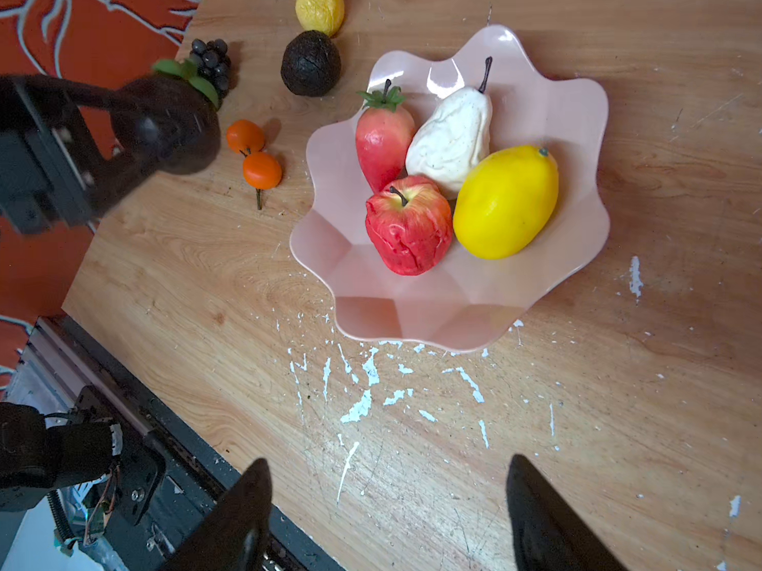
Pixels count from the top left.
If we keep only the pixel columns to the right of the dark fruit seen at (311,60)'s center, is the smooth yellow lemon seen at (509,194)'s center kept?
Yes.
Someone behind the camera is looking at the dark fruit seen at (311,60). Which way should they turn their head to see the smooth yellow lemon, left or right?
Right.
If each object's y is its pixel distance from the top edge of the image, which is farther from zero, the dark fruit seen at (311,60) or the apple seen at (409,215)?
The apple.
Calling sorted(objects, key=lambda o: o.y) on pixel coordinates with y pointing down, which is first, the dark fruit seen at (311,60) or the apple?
The dark fruit.
